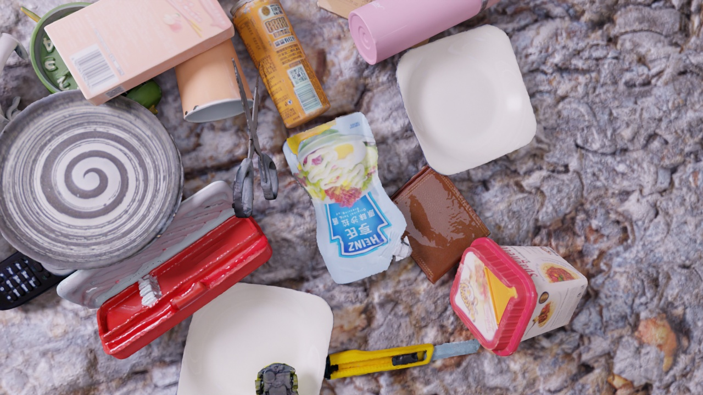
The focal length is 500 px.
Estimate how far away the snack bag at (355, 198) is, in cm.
59.8
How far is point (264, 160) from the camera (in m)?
0.527
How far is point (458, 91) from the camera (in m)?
0.616
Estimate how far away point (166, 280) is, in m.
0.486
